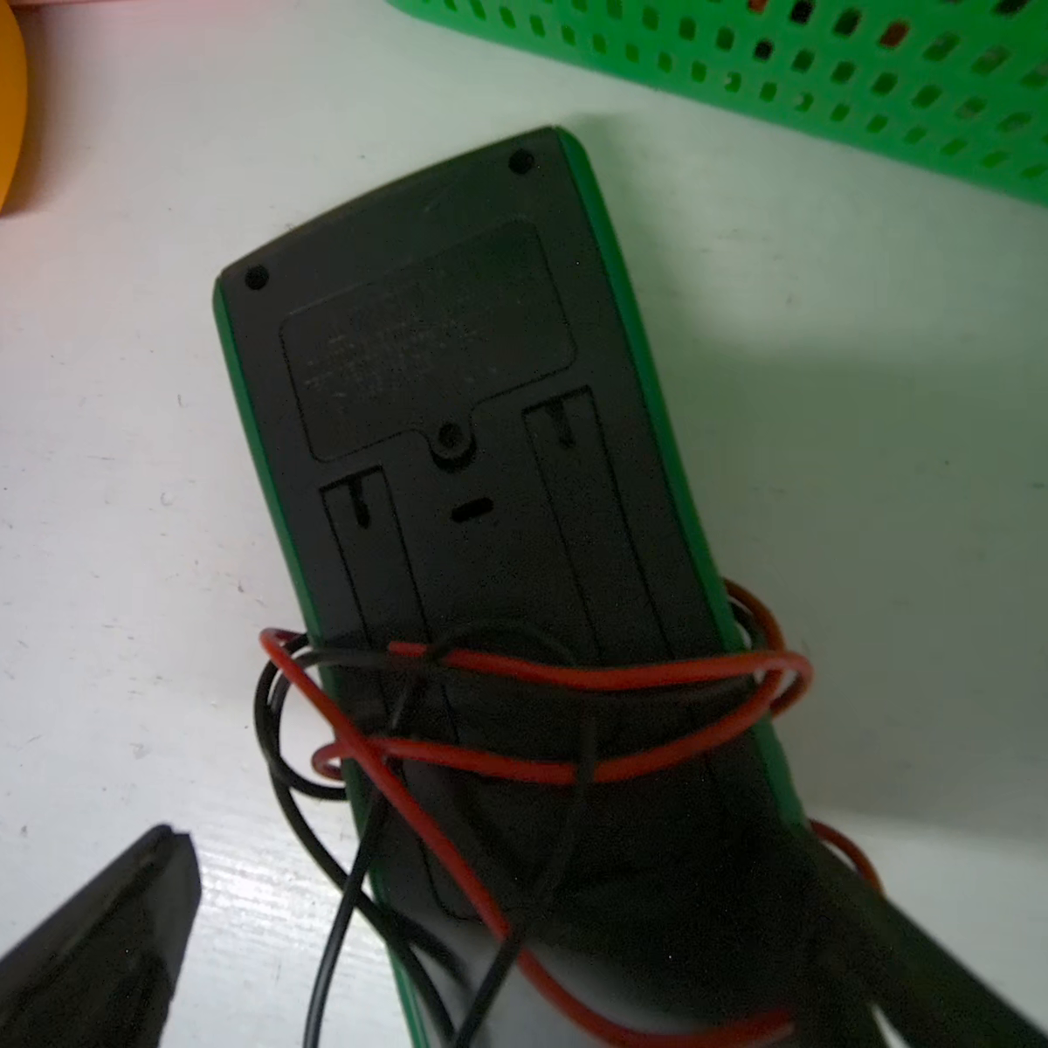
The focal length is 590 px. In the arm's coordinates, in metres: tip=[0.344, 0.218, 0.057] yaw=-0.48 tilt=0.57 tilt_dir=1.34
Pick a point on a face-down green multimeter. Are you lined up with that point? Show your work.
Face-down green multimeter: pixel (473, 473)
Spot straight below the gripper: (484, 823)
Gap right in the image ≈ -0.003 m
Gap up in the image ≈ 0.060 m
Image right, in the arm's axes = (cos(yaw), sin(yaw)) = (cos(-0.48), sin(-0.48)) = (0.887, -0.462)
Image up, in the arm's axes = (-sin(yaw), cos(yaw)) = (0.462, 0.887)
Move = gap right × image right + gap up × image up = -0.003 × (0.887, -0.462) + 0.060 × (0.462, 0.887) = (0.025, 0.055) m
Target = tip + move = (0.344, 0.218) + (0.025, 0.055) = (0.369, 0.273) m
Distance to move = √(0.025² + 0.055²) = 0.060 m
Lined up (within 0.02 m)? 0.060 ≥ 0.02, so no
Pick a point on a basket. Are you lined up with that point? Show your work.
Basket: pixel (989, 117)
Spot straight below the gripper: (484, 823)
Gap right in the image ≈ 0.096 m
Gap up in the image ≈ 0.125 m
Image right, in the arm's axes = (cos(yaw), sin(yaw)) = (cos(-0.48), sin(-0.48)) = (0.887, -0.462)
Image up, in the arm's axes = (-sin(yaw), cos(yaw)) = (0.462, 0.887)
Move = gap right × image right + gap up × image up = 0.096 × (0.887, -0.462) + 0.125 × (0.462, 0.887) = (0.143, 0.067) m
Target = tip + move = (0.344, 0.218) + (0.143, 0.067) = (0.487, 0.285) m
Distance to move = √(0.143² + 0.067²) = 0.158 m
Lined up (within 0.02 m)? 0.158 ≥ 0.02, so no
